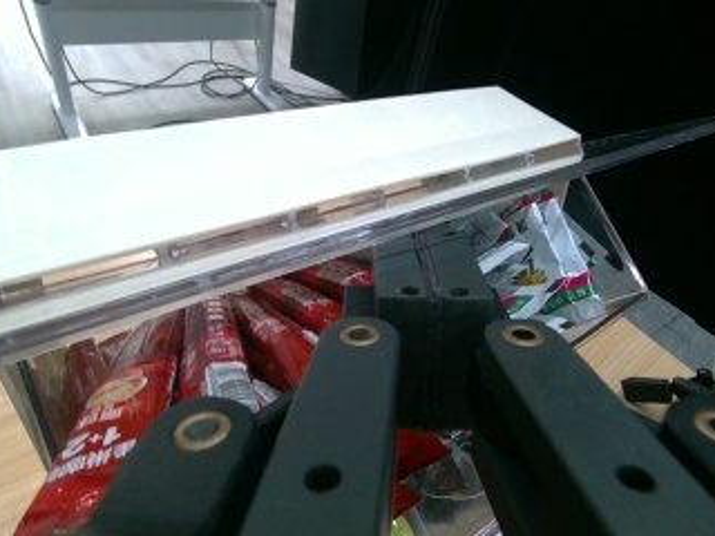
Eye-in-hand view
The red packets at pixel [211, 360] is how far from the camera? The depth of the red packets at pixel [211, 360] is 5.9 inches.
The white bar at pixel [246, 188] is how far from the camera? The depth of the white bar at pixel [246, 188] is 6.8 inches.
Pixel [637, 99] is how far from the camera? The depth of pixel [637, 99] is 44.7 inches.
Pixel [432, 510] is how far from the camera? The depth of pixel [432, 510] is 11.0 inches.
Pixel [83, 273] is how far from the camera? The depth of pixel [83, 273] is 5.4 inches.
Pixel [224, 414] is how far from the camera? The depth of pixel [224, 414] is 2.4 inches.
